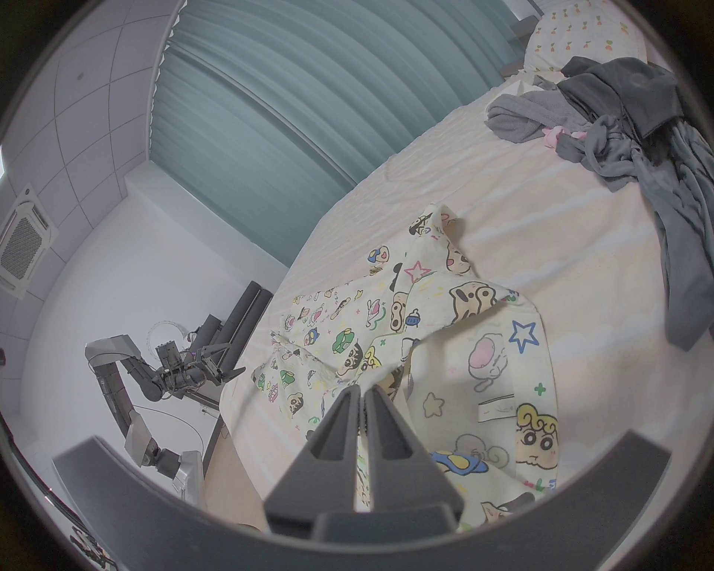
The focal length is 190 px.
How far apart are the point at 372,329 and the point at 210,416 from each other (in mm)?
2740

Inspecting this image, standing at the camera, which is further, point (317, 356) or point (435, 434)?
point (317, 356)

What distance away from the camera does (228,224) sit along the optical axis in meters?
2.179

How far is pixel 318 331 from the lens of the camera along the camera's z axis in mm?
388

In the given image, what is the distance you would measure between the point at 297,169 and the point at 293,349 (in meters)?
1.586

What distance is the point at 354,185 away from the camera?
1463 mm

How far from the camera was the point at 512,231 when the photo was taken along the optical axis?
0.584 feet

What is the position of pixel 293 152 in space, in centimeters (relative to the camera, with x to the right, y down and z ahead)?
(-50.9, -108.7, 133.2)

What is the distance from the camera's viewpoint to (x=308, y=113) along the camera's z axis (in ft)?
3.498

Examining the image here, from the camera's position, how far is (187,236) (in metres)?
1.854

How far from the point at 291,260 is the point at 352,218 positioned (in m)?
1.961

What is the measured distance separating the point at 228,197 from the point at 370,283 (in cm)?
231.7

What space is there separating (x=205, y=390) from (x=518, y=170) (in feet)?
9.591

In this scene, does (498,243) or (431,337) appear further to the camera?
(498,243)

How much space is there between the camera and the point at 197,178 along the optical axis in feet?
5.359

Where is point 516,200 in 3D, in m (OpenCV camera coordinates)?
(0.210, -0.112, 0.193)

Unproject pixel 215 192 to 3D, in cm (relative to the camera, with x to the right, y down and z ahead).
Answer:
(-162.3, -107.9, 177.1)

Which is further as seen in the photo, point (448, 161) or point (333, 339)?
point (448, 161)

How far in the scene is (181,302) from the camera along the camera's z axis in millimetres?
1769

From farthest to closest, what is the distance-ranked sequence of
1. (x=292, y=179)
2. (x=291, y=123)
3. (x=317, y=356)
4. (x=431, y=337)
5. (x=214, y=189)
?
(x=214, y=189) > (x=292, y=179) > (x=291, y=123) > (x=317, y=356) > (x=431, y=337)

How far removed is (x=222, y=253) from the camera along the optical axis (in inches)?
82.73

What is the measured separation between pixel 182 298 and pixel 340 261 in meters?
2.361

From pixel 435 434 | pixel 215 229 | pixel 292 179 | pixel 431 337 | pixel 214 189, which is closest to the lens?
pixel 435 434
